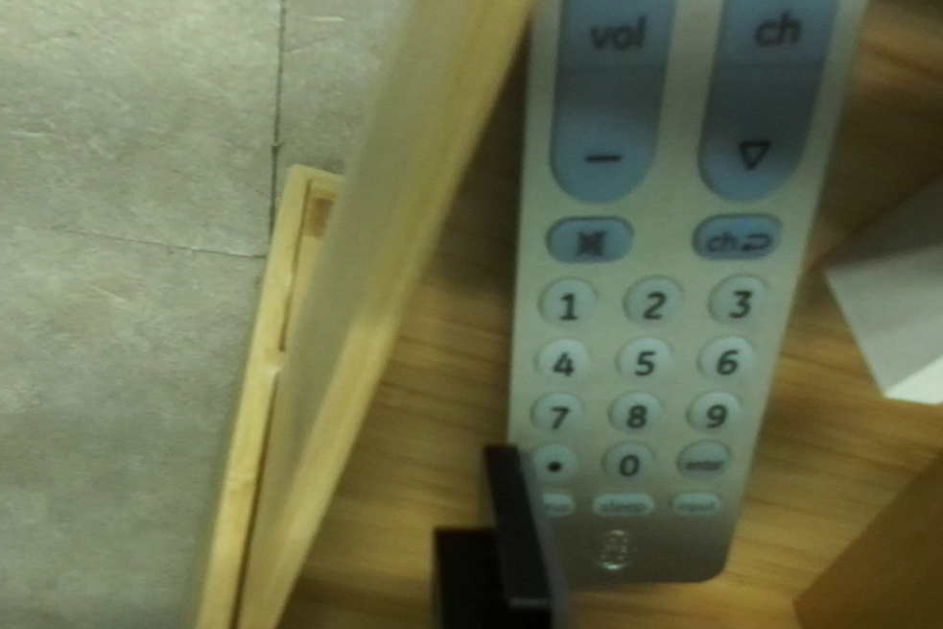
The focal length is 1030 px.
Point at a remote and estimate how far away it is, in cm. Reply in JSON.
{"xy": [695, 26], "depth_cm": 14.6}
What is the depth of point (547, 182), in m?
0.162
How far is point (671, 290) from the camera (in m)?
0.174
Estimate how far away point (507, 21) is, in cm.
10.7
